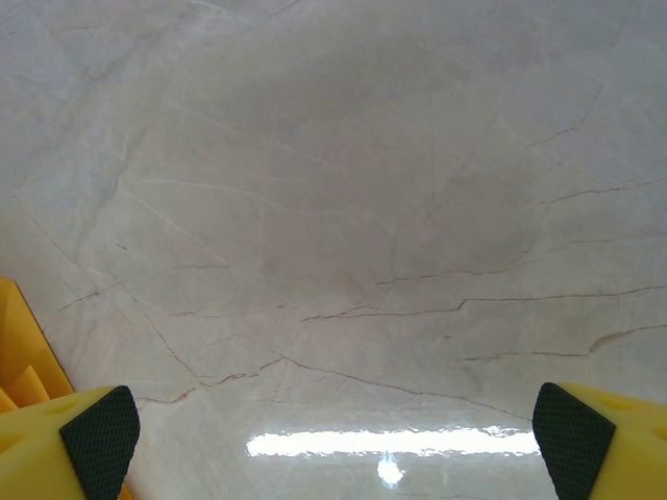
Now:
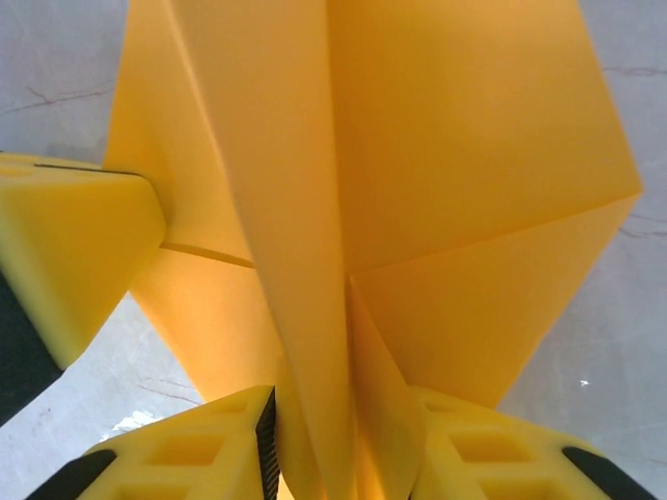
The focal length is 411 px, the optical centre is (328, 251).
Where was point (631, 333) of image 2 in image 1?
[230, 436]
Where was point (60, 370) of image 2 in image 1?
moved
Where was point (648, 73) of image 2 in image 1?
[184, 314]
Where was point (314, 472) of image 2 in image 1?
out of view
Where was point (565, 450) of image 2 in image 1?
on the gripper
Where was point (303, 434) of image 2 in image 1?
out of view
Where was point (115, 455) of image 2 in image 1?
on the gripper
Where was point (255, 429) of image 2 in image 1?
on the gripper
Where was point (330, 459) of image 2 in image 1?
out of view
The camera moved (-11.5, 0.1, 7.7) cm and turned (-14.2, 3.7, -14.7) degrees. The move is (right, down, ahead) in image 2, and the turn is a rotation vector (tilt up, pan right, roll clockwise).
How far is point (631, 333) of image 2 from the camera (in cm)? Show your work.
In image 1: (230, 436)
Lens distortion: small
Without the rotation = (230, 436) rotated by (14.2, -3.7, 14.7) degrees = (180, 295)
Disparity in x = 180 - 631 = -451 px
Pixels from centre = 180 - 328 = -148 px
Depth = (focal length · move right - pixels from centre · move ahead) / disparity = (411 · (-11.5) - (-148) · 7.7) / (-451) = (-4726.5 - (-1139.6)) / (-451) = -3586.9 / (-451) = 8.0 cm
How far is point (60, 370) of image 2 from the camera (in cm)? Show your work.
In image 1: it moved, so can't triangulate
Estimated depth ≈ 7.5 cm
